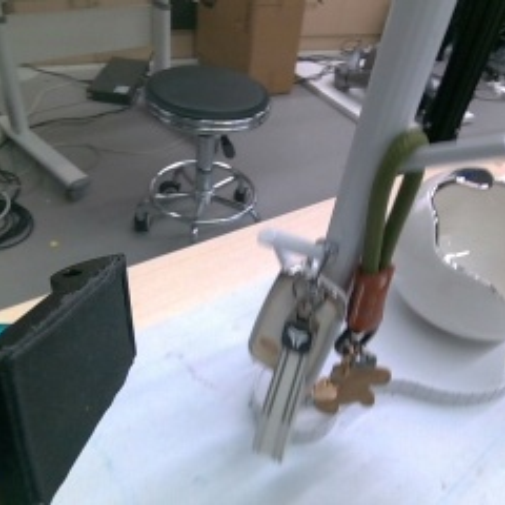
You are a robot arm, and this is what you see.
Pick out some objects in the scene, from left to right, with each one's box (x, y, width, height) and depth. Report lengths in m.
- black round stool: [135, 65, 134, 175], 1.079 m
- cardboard box: [196, 0, 109, 95], 2.075 m
- silver keychain: [250, 234, 95, 227], 0.217 m
- green cord keychain: [314, 128, 115, 284], 0.254 m
- white metal stand: [324, 0, 133, 286], 0.149 m

